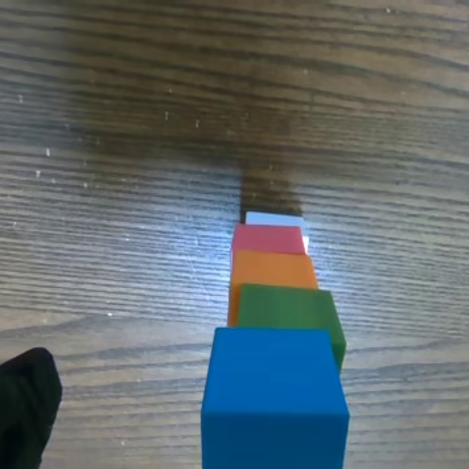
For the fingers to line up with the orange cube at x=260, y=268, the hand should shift 0.5 centimeters to the left.
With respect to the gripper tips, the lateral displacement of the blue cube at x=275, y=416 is 0.2 centimeters to the right.
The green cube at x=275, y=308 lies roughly 2.1 centimeters from the fingertips.
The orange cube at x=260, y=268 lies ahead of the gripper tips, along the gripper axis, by 4.0 centimeters.
